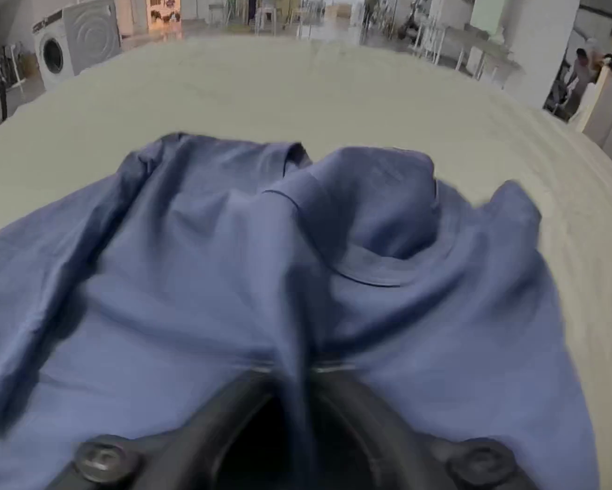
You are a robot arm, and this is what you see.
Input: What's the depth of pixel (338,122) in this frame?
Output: Depth: 0.262 m.
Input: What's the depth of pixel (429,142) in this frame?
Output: Depth: 0.262 m.
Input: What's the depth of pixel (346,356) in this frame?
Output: Depth: 0.135 m.
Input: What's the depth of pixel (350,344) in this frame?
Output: Depth: 0.134 m.
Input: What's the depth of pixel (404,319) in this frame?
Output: Depth: 0.139 m.
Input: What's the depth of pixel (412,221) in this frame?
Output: Depth: 0.168 m.
